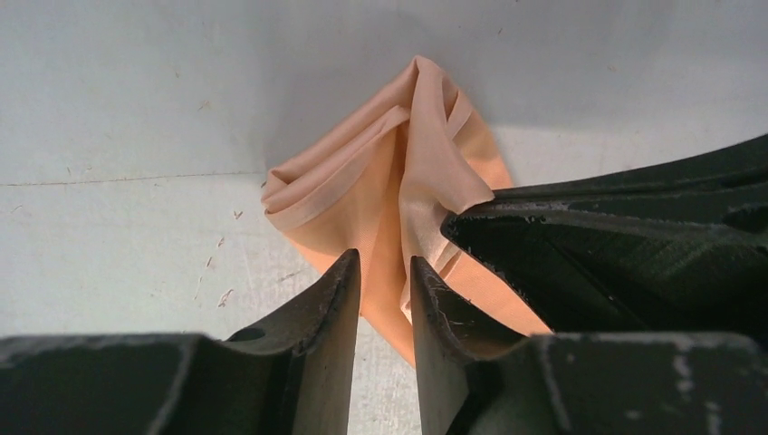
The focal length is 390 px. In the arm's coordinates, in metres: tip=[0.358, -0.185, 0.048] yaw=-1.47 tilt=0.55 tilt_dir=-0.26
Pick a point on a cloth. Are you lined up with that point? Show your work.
Cloth: pixel (407, 165)
Where the gripper would land: (374, 247)
Error right in the picture ≈ 0.010 m
Error up in the picture ≈ 0.039 m
Picture right, in the arm's axes = (cos(yaw), sin(yaw)) = (cos(-1.47), sin(-1.47)) = (0.101, -0.995)
Picture up, in the arm's axes = (-sin(yaw), cos(yaw)) = (0.995, 0.101)
Move = error right · picture right + error up · picture up = 0.010 · (0.101, -0.995) + 0.039 · (0.995, 0.101) = (0.040, -0.006) m
Goal = tip + move = (0.358, -0.185) + (0.040, -0.006) = (0.398, -0.191) m
Distance to move = √(0.040² + (-0.006)²) = 0.040 m
Lined up (within 0.02 m)? 0.040 ≥ 0.02, so no
